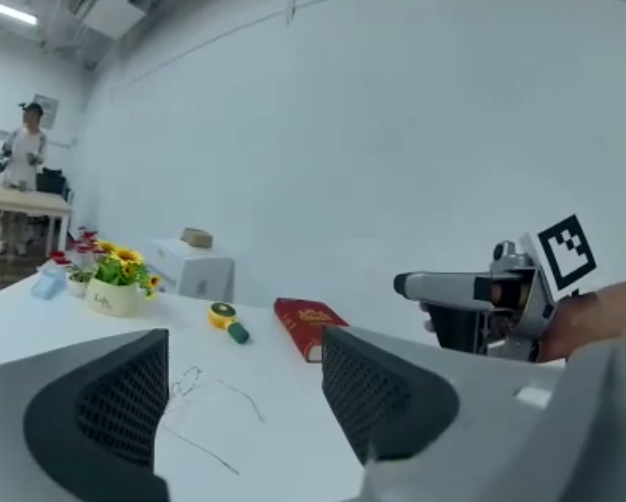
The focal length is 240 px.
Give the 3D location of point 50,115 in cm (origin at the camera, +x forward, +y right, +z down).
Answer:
(228.5, -475.8, -238.7)

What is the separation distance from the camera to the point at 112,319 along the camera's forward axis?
437 mm

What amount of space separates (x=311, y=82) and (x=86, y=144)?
151.34 inches

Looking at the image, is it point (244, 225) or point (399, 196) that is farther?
point (244, 225)

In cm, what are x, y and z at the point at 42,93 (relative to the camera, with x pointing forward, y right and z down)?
(198.4, -480.6, -276.2)

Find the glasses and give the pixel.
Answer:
(198, 389)

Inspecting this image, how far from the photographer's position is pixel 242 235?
42.23 inches

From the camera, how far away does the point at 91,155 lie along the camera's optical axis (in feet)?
7.362

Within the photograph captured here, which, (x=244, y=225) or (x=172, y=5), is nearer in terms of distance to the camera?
(x=244, y=225)

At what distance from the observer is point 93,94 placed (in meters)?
2.509

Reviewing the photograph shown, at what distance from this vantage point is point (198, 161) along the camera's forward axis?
121.7 centimetres

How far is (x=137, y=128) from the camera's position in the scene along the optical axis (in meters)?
1.615

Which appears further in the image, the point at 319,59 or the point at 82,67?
the point at 82,67

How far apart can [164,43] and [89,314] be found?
2.589 meters

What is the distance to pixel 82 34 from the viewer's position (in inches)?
68.71

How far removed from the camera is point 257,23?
3.379 ft

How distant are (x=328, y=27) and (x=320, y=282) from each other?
1.148m

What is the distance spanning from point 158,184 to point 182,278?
99.8cm
